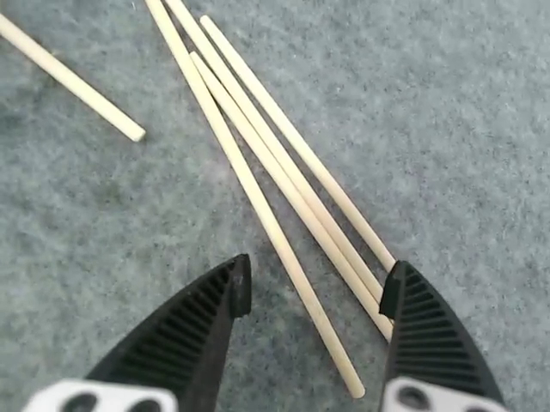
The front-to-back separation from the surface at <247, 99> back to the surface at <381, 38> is 34 mm.
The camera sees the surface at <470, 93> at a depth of 207 mm.
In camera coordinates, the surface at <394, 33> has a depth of 201 mm.
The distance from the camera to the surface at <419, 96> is 196 mm.
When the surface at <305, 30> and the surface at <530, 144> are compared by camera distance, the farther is the surface at <530, 144>.
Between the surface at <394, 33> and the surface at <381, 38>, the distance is 9 mm.
